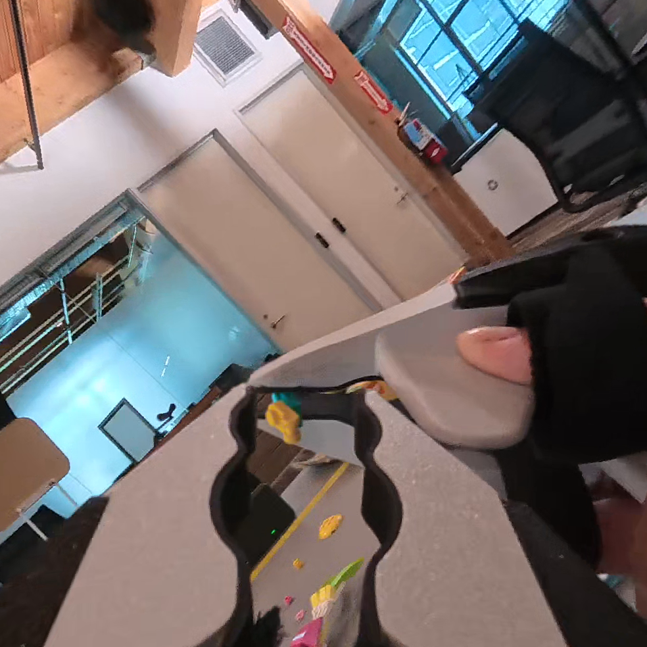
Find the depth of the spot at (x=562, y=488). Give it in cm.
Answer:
Approx. 13 centimetres
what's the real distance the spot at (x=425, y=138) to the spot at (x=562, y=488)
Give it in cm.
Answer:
Approx. 386 centimetres
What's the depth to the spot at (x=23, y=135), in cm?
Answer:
Approx. 413 centimetres
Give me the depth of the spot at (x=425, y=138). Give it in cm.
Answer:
Approx. 377 centimetres
